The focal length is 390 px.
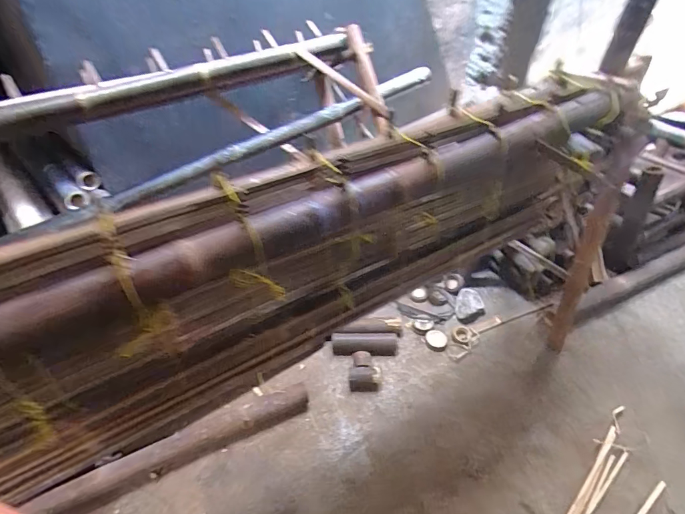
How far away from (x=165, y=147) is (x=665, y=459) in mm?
2000

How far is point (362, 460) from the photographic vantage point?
127.3 cm

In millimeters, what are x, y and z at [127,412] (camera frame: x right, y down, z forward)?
(-416, 301, 759)

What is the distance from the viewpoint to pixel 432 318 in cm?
164.0

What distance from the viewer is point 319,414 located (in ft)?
4.45

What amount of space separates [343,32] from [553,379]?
1394 millimetres

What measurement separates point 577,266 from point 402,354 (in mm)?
691

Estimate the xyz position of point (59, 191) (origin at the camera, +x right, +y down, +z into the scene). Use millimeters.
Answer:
(-1062, -243, 1468)

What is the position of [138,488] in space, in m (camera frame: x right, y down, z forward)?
(-0.608, 0.691, 1.170)

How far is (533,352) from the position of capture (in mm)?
1517

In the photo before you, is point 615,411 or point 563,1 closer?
point 615,411

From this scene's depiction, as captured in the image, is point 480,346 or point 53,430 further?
point 480,346

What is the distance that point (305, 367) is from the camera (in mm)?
1486

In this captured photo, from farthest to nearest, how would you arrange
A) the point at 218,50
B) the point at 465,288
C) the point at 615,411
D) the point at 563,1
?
1. the point at 563,1
2. the point at 465,288
3. the point at 615,411
4. the point at 218,50

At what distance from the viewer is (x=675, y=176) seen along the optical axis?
1847 mm

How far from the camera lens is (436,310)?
1679mm

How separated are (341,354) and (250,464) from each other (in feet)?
1.60

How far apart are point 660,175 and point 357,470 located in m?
1.66

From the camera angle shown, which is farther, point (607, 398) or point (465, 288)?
point (465, 288)

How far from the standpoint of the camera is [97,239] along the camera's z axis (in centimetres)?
59.5

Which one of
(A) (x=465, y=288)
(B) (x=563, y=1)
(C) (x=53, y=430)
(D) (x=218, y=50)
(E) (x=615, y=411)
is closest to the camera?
(C) (x=53, y=430)

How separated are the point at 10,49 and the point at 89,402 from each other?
134.3 centimetres

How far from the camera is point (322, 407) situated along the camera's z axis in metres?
1.37
